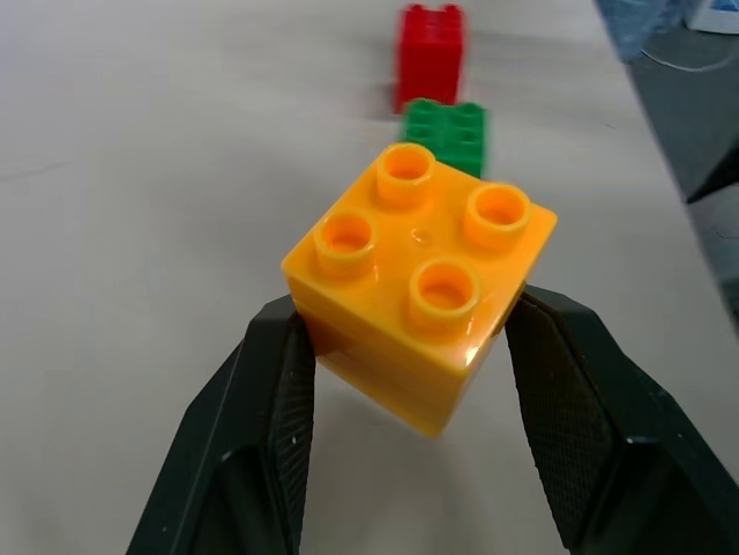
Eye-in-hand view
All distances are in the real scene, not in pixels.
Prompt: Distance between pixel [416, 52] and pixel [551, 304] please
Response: roughly 6.0 inches

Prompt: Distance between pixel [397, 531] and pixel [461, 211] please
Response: roughly 2.6 inches

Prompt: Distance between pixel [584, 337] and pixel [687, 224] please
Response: roughly 5.4 inches

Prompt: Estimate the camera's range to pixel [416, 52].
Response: Looks like 7.7 inches.

